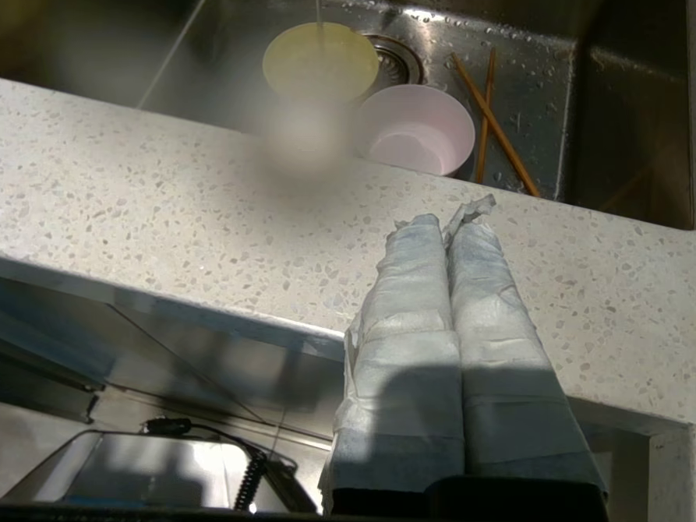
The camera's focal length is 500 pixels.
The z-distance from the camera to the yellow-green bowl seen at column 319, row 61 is 54.3 cm.
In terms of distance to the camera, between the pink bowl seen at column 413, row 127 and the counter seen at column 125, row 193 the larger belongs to the pink bowl.
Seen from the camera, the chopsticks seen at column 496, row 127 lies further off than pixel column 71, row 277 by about 27.9 cm.
